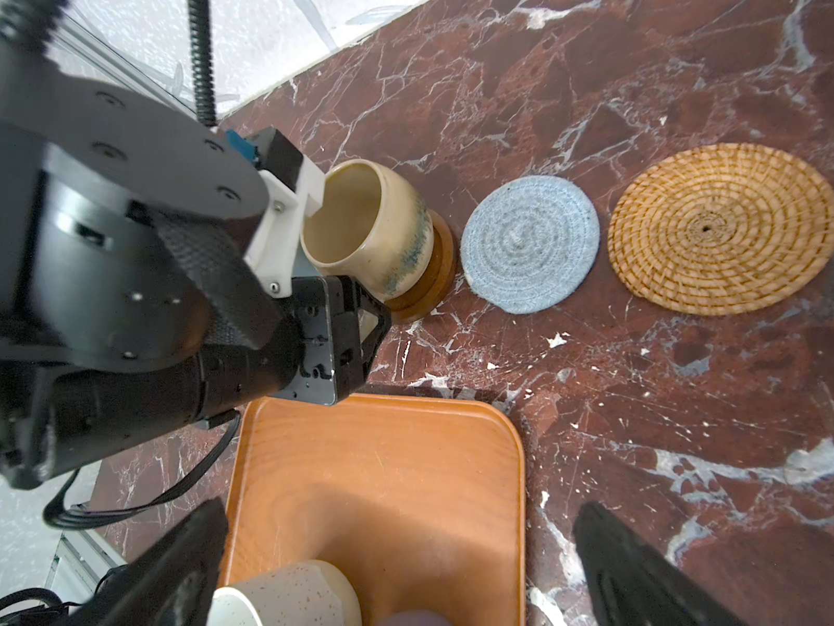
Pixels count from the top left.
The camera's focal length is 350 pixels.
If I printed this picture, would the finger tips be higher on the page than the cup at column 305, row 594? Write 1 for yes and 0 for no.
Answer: 1
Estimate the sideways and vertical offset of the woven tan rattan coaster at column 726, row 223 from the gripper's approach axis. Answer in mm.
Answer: 203 millimeters to the right, 38 millimeters up
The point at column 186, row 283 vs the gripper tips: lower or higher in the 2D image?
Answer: Higher
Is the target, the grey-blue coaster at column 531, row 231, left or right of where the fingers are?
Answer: Right
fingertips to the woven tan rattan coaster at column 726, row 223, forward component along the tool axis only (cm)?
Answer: About 15.0 centimeters
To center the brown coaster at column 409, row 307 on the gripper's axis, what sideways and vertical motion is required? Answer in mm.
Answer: 17 millimeters to the right, 49 millimeters down
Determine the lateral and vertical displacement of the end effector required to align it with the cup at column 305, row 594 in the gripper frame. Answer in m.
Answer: 0.059 meters to the left, 0.183 meters down
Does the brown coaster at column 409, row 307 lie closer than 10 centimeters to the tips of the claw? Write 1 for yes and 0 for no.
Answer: 0
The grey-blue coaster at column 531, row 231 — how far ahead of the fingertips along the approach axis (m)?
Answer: About 0.213 meters
